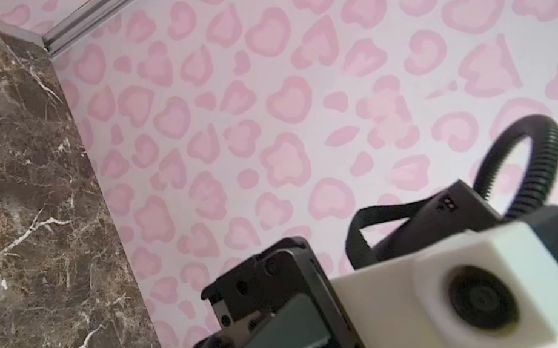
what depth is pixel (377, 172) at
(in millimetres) 729 millimetres.
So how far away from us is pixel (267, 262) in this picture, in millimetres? 197 millimetres.
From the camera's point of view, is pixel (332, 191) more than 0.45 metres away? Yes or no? Yes.
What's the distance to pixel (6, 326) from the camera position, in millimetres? 374 millimetres.
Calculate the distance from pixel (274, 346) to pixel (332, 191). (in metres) 0.586 metres.
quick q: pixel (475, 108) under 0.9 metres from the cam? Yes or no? Yes.
